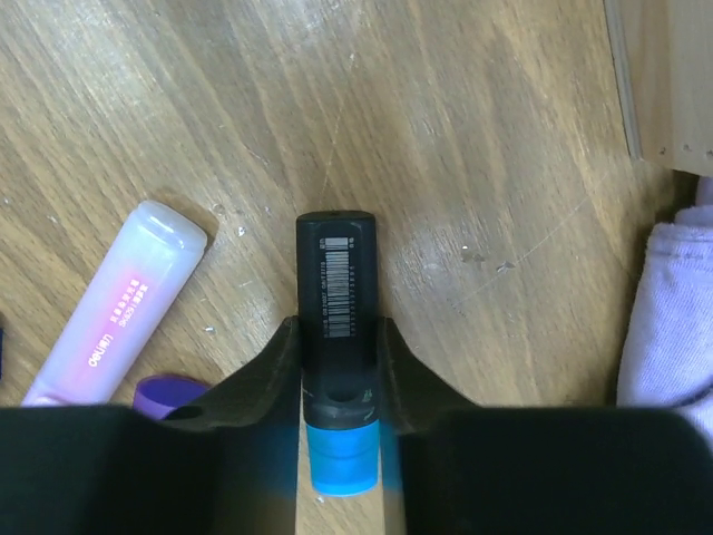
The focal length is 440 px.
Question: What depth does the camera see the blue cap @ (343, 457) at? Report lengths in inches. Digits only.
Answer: 5.3

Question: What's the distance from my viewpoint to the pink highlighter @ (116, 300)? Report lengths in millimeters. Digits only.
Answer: 132

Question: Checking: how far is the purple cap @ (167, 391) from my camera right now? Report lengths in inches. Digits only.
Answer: 5.8

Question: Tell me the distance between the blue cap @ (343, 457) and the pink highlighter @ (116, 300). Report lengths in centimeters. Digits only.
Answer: 8.4

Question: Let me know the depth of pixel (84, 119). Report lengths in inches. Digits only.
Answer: 4.9

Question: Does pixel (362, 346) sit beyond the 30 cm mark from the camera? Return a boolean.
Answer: False

